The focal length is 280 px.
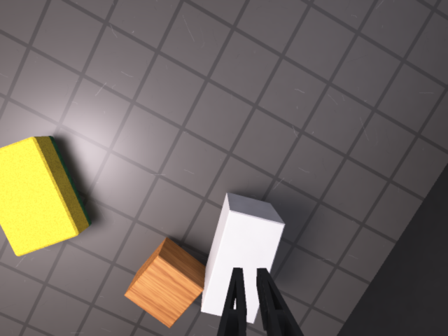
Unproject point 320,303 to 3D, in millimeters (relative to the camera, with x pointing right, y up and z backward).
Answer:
(118, -166, -340)

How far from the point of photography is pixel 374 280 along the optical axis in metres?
0.778

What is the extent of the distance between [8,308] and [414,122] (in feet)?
1.698

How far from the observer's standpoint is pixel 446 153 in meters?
0.317

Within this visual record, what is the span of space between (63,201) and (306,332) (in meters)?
0.322

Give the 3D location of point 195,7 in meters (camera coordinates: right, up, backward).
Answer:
(-0.029, 0.166, -0.288)

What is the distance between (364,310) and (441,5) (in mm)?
746

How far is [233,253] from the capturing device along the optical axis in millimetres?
251

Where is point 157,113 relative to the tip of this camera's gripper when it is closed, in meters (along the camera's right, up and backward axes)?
(-0.084, 0.108, -0.177)

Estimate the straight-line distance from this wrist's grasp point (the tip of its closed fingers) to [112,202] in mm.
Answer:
235

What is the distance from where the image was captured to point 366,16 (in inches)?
11.56

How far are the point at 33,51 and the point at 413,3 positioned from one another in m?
0.402

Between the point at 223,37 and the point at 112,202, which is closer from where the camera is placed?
the point at 223,37

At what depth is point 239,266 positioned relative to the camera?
0.253 m

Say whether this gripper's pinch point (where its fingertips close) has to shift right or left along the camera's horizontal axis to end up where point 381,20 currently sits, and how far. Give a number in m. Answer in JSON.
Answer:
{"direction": "right", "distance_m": 0.156}

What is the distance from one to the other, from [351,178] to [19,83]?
377 millimetres

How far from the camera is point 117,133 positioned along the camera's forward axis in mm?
304

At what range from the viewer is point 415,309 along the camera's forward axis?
63.2cm

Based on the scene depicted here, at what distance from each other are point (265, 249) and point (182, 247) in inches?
4.53

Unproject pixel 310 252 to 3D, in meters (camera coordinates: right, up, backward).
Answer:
(0.103, -0.100, -0.330)

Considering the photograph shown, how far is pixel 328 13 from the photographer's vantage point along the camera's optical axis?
292mm

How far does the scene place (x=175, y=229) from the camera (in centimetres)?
32.2
